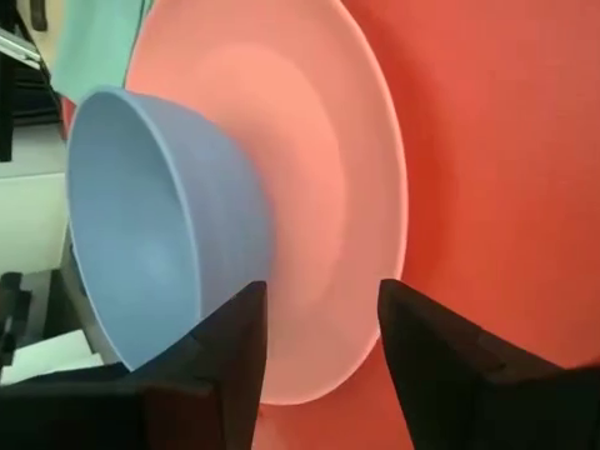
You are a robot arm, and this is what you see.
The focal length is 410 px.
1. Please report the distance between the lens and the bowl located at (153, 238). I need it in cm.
25.1
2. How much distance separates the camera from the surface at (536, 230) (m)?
0.143
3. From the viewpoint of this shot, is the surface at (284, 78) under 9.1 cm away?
No.
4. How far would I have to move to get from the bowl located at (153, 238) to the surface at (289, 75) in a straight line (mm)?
130
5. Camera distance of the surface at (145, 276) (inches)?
9.8
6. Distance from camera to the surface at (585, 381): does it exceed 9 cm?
No.
